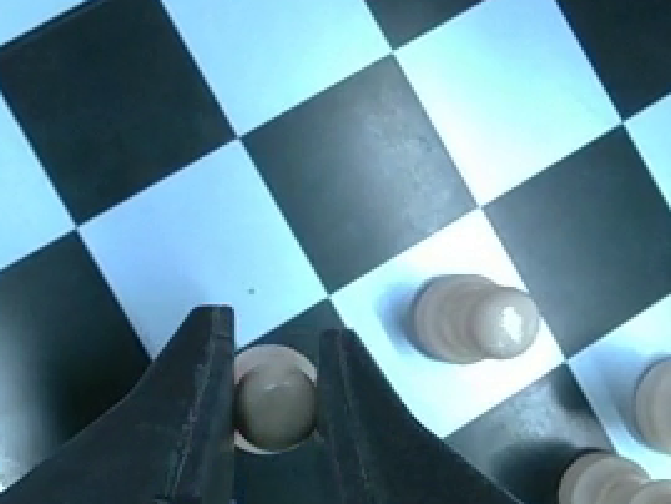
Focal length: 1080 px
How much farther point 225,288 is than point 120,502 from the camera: 0.10 m.
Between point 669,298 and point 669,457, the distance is 0.03 m.
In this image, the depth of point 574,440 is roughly 0.19 m.
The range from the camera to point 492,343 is 0.17 m.
